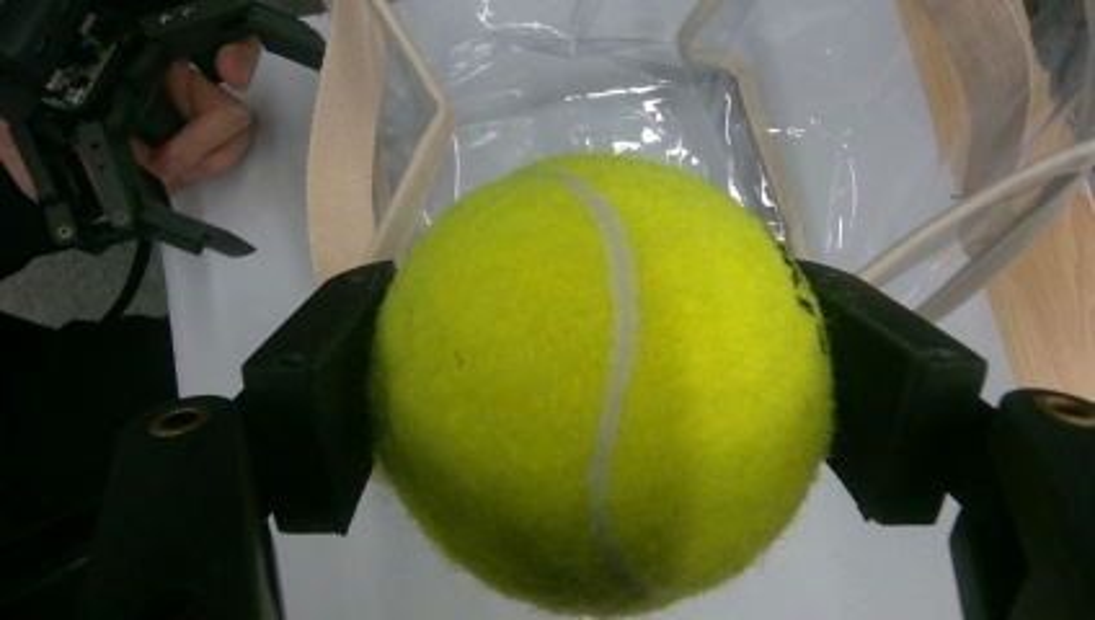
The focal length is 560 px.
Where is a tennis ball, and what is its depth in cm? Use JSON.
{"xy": [603, 375], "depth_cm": 6.6}
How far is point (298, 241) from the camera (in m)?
0.35
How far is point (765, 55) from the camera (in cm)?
37.1
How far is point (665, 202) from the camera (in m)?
0.08
